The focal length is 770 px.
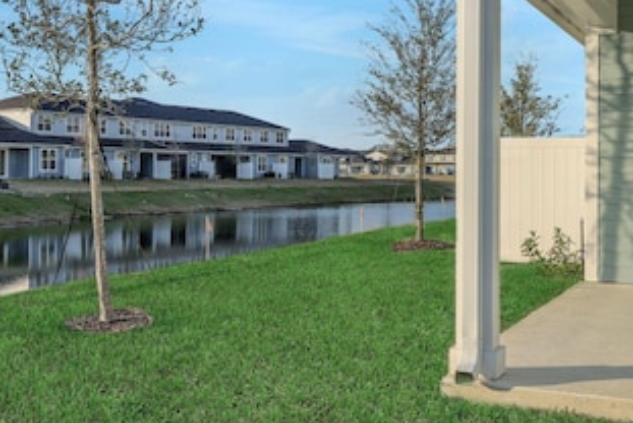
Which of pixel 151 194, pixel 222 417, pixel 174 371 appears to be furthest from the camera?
pixel 151 194

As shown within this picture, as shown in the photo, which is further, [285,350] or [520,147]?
[520,147]

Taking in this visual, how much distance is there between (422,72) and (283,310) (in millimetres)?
9742

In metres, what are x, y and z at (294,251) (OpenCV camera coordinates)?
(-0.43, 0.70, 13.89)

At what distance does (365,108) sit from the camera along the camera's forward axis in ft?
55.6

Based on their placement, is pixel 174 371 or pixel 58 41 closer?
pixel 174 371

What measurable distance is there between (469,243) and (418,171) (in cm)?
1199

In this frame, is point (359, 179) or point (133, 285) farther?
point (359, 179)

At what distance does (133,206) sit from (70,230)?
28.7ft

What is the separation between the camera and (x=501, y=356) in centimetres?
508

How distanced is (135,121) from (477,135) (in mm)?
48660

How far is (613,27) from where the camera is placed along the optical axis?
9.20 meters

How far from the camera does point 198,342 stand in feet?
20.8

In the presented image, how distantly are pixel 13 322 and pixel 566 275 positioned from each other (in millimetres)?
6822

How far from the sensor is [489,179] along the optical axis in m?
4.80

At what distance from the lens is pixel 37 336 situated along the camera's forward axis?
6.55 metres

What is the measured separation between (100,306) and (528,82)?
19136mm

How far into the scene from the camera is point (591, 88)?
30.9 ft

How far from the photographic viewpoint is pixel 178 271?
36.3ft

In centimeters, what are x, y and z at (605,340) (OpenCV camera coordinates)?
(215, 97, 630)

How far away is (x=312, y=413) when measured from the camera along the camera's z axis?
451cm

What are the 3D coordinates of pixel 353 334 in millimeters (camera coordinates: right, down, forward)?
(287, 1032, 6680)

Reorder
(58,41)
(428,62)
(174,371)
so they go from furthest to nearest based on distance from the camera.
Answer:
(428,62), (58,41), (174,371)
